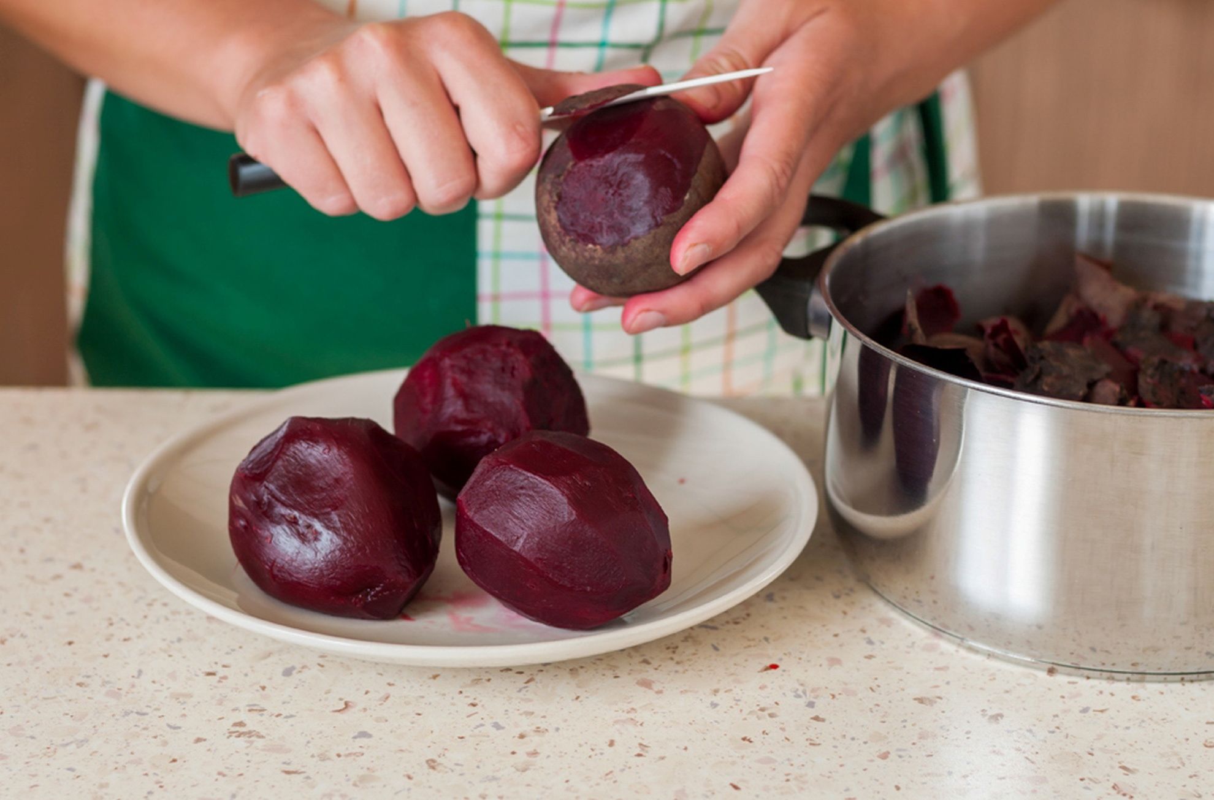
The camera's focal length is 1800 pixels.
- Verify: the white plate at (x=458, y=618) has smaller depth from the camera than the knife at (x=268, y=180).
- yep
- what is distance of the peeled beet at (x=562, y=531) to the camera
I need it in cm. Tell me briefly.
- Somewhere near 58.0cm.
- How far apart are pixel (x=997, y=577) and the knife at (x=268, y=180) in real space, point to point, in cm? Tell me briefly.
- About 32.5cm apart.
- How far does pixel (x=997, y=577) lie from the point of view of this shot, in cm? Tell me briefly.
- About 59.5cm.
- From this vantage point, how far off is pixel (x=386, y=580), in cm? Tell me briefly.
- Its depth is about 59.9cm.
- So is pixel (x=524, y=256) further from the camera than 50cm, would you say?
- yep
